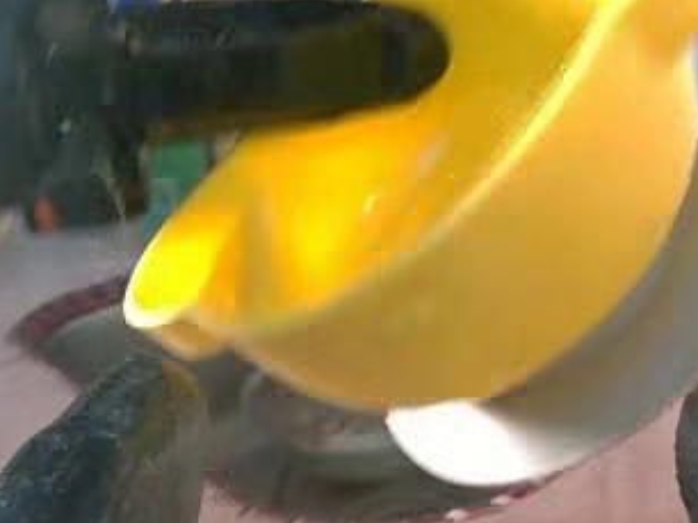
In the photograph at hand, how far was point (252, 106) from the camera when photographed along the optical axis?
212mm

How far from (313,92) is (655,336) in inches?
3.72

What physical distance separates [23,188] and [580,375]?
12.4cm

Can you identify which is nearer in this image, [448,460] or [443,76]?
[448,460]

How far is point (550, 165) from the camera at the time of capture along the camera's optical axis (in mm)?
144

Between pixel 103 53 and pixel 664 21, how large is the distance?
0.115 metres

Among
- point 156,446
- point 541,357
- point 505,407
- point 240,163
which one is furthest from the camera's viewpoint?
point 240,163

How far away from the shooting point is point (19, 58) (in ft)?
0.638

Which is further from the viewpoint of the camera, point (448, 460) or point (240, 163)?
point (240, 163)

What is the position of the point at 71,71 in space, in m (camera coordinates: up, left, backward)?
(0.039, 0.058, -0.199)

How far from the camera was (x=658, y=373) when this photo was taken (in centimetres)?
17.4

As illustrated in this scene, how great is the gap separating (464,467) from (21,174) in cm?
11.4

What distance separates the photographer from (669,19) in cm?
15.1

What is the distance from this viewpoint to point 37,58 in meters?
0.196

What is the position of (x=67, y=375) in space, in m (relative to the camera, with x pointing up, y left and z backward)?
(-0.069, 0.169, -0.555)

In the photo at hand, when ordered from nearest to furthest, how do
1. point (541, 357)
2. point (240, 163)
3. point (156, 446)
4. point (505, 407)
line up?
1. point (156, 446)
2. point (541, 357)
3. point (505, 407)
4. point (240, 163)

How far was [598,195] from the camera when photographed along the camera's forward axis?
0.493 feet

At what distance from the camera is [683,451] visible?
0.323 feet

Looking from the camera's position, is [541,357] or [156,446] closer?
[156,446]

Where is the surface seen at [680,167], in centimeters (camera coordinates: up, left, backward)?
(1.7, -6.0, -16.4)

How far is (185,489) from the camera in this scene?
91 millimetres

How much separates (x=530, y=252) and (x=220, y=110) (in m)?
0.092
